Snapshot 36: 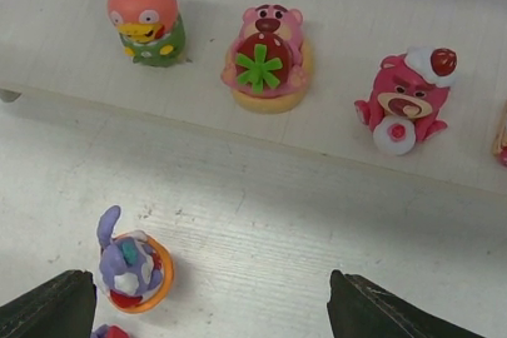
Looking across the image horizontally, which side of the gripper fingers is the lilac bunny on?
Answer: Left
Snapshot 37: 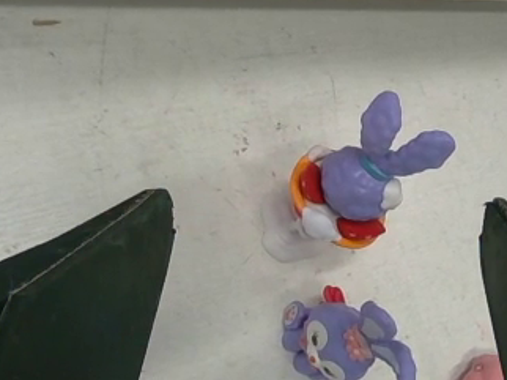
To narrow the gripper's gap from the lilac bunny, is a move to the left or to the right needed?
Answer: Right
